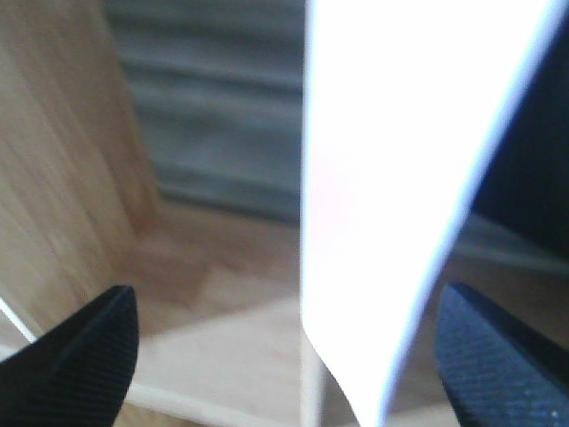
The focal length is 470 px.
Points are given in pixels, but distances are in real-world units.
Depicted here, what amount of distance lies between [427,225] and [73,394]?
9.9 cm

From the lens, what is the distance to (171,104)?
702mm

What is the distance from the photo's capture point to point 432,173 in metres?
0.122

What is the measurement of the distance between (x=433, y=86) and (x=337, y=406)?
51.0cm

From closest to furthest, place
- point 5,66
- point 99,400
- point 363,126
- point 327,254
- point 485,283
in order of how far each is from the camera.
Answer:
1. point 99,400
2. point 363,126
3. point 327,254
4. point 5,66
5. point 485,283

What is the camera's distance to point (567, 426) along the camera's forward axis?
6.9 cm

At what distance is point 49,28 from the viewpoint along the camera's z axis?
0.487 meters

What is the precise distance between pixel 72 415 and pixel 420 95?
98 millimetres

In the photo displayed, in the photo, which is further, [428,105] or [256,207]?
[256,207]

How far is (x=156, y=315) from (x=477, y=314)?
598mm

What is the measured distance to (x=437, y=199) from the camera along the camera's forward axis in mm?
127

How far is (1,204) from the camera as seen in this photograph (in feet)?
1.546

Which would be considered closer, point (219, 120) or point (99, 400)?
point (99, 400)

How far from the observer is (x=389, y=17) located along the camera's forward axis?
0.112 meters

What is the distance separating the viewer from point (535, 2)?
8.8 cm

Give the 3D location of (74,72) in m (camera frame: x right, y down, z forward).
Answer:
(-0.237, -0.160, 0.535)

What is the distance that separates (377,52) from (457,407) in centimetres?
8.8

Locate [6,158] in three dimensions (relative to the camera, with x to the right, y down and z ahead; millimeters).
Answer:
(-273, -55, 468)

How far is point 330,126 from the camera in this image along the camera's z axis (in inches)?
8.09

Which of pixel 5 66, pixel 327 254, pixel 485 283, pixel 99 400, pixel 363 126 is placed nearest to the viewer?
pixel 99 400

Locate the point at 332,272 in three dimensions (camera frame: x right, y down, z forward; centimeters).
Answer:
(2.5, 3.0, 24.2)

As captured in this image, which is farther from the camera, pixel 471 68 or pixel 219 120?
pixel 219 120
